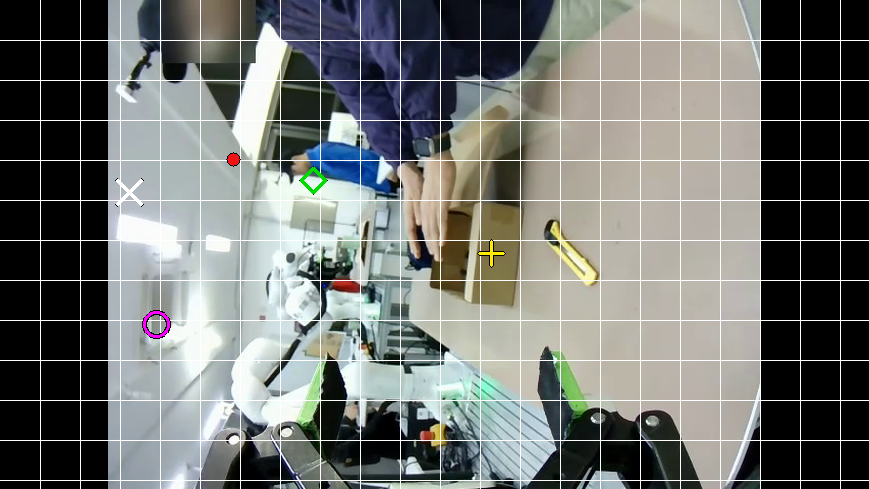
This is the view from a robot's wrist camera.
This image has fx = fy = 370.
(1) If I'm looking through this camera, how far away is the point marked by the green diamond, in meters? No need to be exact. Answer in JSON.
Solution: {"answer_m": 6.1}
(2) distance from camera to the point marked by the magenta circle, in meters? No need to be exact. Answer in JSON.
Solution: {"answer_m": 2.4}
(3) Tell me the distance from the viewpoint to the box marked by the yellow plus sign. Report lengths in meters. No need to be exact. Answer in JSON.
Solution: {"answer_m": 0.6}
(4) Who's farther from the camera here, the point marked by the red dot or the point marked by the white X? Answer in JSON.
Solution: {"answer": "point marked by the red dot"}
